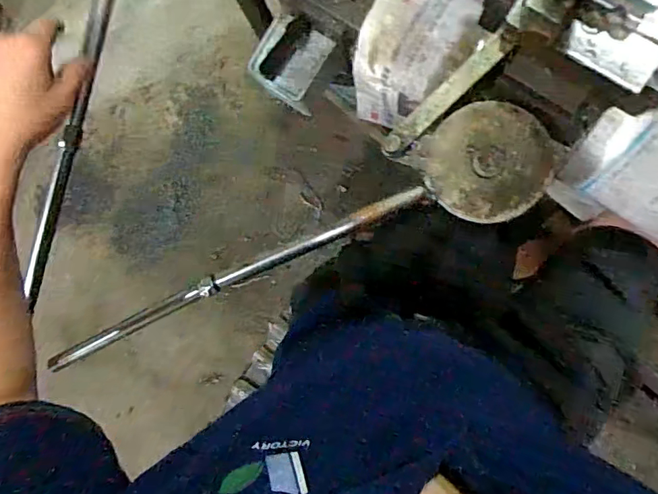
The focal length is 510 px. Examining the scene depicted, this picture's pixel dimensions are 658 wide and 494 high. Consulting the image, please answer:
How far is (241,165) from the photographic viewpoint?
4.473ft

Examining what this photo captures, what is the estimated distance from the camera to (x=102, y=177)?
124.9 centimetres

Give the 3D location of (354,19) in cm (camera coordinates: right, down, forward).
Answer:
(3.2, -28.5, 64.9)

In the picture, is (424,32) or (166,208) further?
(166,208)

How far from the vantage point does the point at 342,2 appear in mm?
637

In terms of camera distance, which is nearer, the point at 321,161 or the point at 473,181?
the point at 473,181

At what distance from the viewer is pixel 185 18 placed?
137.7 centimetres

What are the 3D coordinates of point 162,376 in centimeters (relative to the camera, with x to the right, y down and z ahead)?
(-44.5, 34.6, 134.7)

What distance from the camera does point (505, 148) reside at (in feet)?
1.436

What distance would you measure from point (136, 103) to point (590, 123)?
1216 millimetres

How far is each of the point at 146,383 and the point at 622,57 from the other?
1.262 m

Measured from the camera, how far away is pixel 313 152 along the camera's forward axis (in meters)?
1.385

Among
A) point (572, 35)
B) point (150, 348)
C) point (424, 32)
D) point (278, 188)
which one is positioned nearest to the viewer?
point (572, 35)

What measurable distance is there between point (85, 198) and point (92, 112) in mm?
237

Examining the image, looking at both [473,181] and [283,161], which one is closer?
[473,181]

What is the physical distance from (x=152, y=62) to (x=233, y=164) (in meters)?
0.363

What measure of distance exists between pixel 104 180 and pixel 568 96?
111.8 cm

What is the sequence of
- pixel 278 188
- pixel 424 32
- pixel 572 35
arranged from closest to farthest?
pixel 572 35 < pixel 424 32 < pixel 278 188

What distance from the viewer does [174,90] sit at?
1.402m

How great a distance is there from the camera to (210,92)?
140.5cm

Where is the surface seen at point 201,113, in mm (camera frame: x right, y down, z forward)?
(-341, -357, 1358)

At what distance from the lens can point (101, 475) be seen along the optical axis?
328 mm
